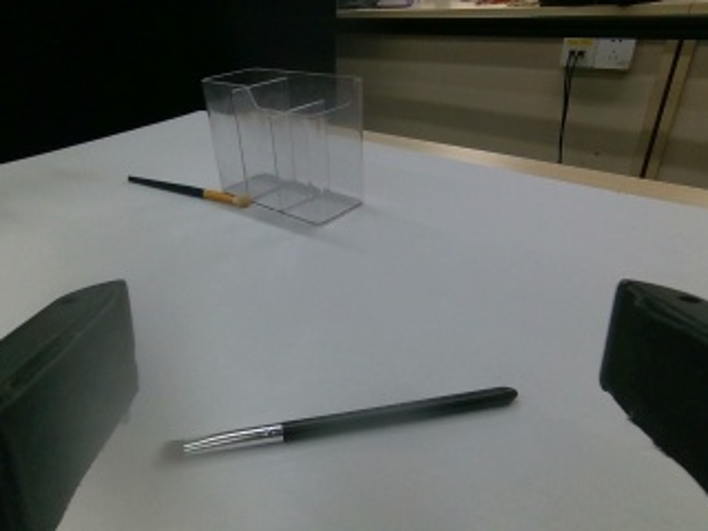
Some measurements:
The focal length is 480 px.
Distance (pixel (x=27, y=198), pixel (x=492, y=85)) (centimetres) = 139.6
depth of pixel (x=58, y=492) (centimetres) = 6.5
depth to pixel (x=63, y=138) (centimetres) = 79.2
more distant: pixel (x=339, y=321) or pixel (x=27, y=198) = pixel (x=27, y=198)
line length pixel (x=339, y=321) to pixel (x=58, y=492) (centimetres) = 20.5
